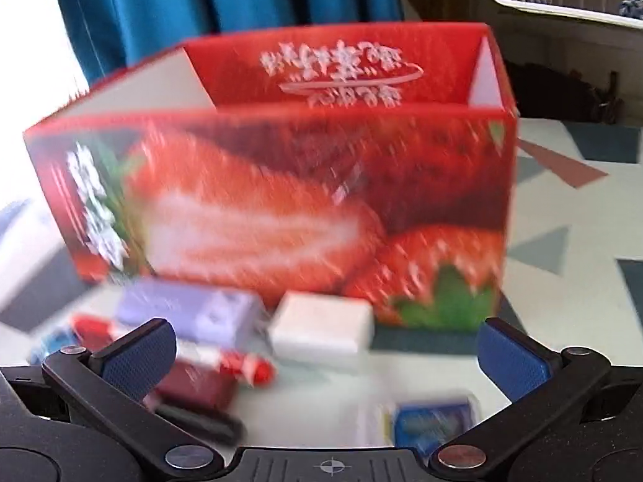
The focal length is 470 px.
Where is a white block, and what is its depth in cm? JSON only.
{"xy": [315, 328], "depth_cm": 23.2}
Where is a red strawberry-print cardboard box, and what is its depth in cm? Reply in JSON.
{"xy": [346, 161], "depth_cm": 20.5}
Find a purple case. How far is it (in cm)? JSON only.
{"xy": [205, 315], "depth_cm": 24.8}
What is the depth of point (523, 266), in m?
0.285
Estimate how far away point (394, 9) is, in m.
0.461
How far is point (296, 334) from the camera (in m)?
0.230
